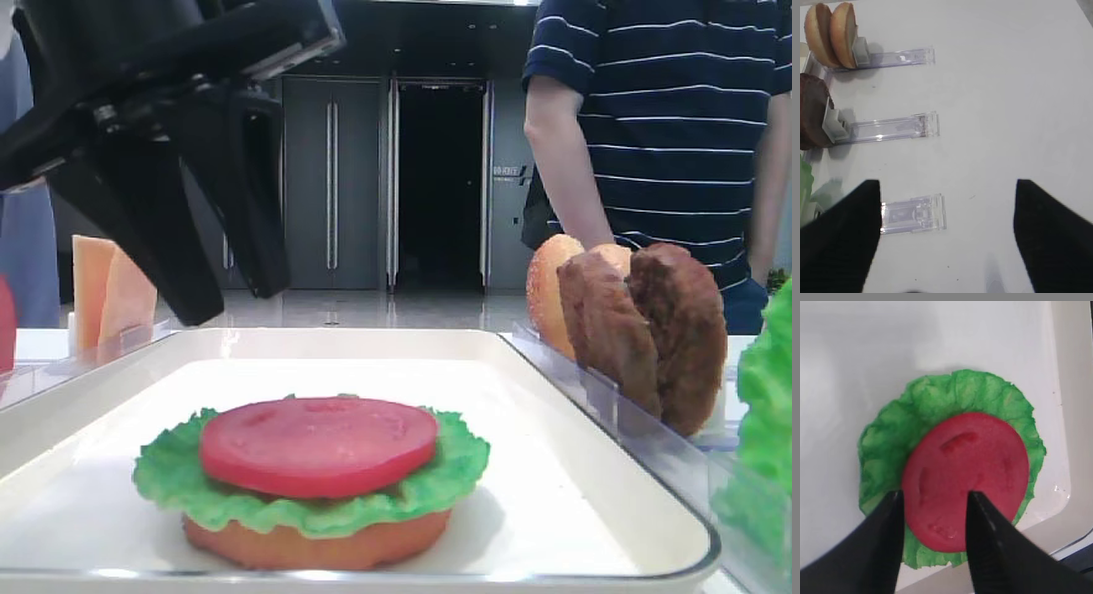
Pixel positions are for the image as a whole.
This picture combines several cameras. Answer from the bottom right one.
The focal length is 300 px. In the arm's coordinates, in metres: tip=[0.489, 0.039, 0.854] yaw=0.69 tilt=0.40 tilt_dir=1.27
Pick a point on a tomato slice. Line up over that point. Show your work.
Tomato slice: at (972, 465)
Where the gripper would land: (910, 476)
Error right in the image ≈ 0.034 m
Error up in the image ≈ 0.004 m
Image right, in the arm's axes = (cos(yaw), sin(yaw)) = (cos(0.69), sin(0.69)) = (0.771, 0.637)
Image up, in the arm's axes = (-sin(yaw), cos(yaw)) = (-0.637, 0.771)
Move = error right × image right + error up × image up = 0.034 × (0.771, 0.637) + 0.004 × (-0.637, 0.771) = (0.024, 0.025) m
New position = tip + move = (0.489, 0.039) + (0.024, 0.025) = (0.513, 0.064) m
Distance to move = √(0.024² + 0.025²) = 0.035 m
Lined up before the move (within 0.02 m)? 0.035 ≥ 0.02, so no
